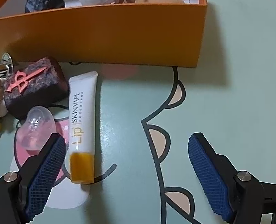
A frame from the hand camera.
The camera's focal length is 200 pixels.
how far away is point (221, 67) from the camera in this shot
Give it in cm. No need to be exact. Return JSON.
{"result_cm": 17}

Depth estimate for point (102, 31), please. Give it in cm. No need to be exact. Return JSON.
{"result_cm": 14}

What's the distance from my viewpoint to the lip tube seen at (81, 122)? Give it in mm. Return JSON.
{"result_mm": 141}

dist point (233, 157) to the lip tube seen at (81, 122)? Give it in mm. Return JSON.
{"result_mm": 115}

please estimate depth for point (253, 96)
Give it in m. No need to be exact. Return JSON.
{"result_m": 0.15}

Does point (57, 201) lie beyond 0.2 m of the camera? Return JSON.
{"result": false}

